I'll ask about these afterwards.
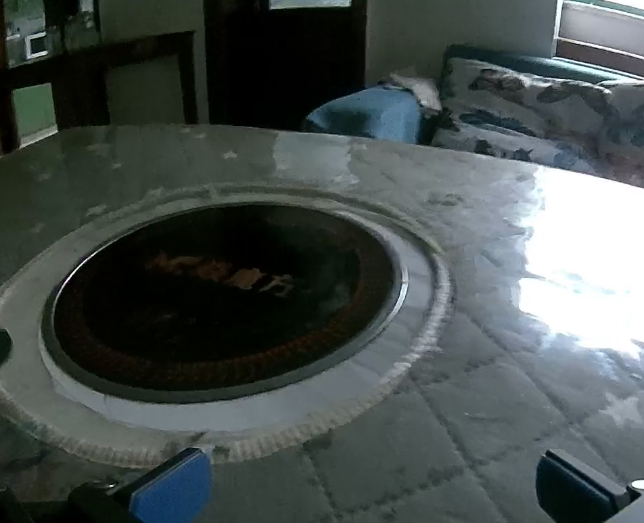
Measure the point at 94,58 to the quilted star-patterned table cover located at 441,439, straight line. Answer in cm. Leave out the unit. 254.2
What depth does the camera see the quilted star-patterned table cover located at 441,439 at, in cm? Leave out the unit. 18.8
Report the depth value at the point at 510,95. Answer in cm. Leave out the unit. 158.0
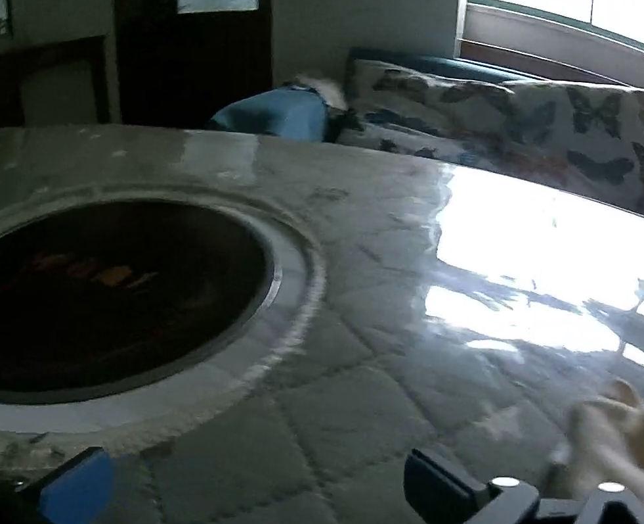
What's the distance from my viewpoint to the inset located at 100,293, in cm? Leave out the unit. 25.2
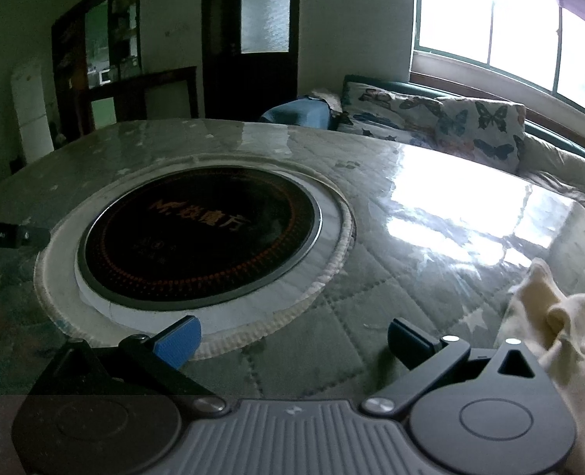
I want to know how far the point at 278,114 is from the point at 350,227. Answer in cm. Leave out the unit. 110.7
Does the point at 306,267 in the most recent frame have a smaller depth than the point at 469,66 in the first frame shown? Yep
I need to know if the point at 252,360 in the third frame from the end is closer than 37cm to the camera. Yep
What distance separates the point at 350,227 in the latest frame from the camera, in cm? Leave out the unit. 23.8
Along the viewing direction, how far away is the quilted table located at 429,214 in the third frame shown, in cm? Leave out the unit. 26.2
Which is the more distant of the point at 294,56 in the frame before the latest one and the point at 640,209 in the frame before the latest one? point at 294,56 in the frame before the latest one
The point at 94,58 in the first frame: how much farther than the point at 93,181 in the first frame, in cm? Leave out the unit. 165.1
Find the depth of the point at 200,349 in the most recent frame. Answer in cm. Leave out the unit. 13.9
